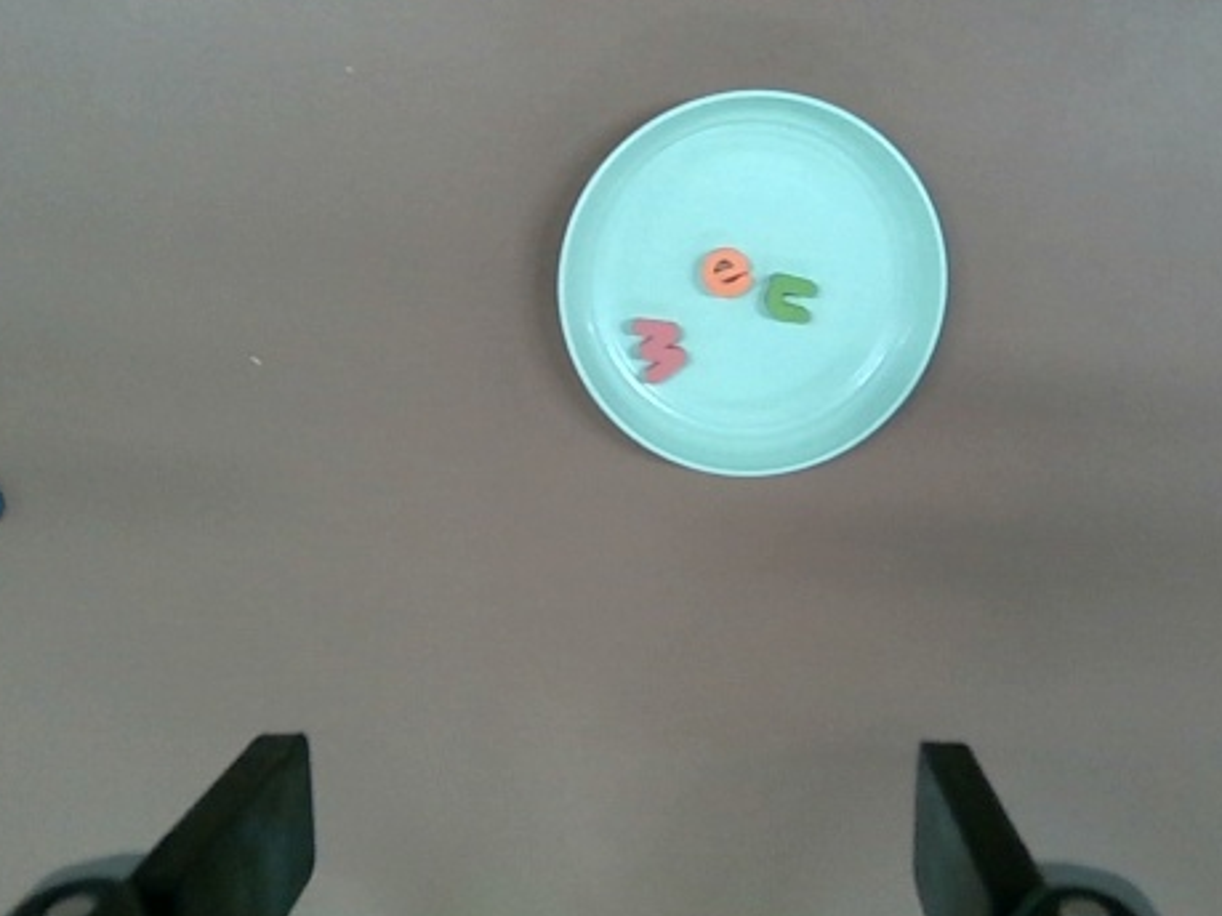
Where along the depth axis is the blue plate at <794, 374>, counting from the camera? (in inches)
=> approximately 22.0 inches
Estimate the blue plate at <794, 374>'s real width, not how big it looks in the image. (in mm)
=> approximately 198 millimetres
